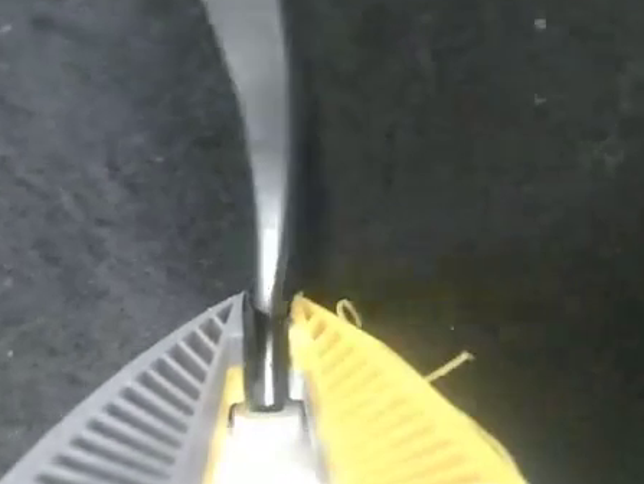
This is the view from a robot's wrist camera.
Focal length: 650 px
(1) What depth would a depth sensor at the camera report for the point at [329, 272]?
Solution: ~119mm
(2) what depth is the metal utensil at [245, 59] at
Solution: ~107mm
(3) Distance from camera: which is greater, the point at [139, 448] or the point at [36, 62]?
Solution: The point at [36, 62]
(4) I need the actual distance from the metal utensil at [245, 59] to the point at [314, 202], not the on-screen one.
Solution: ~27mm
(5) Please report the distance between the lens and the point at [457, 121].
Solution: ~110mm
(6) From this vantage point, how far off is the point at [108, 280]?
Solution: ~121mm
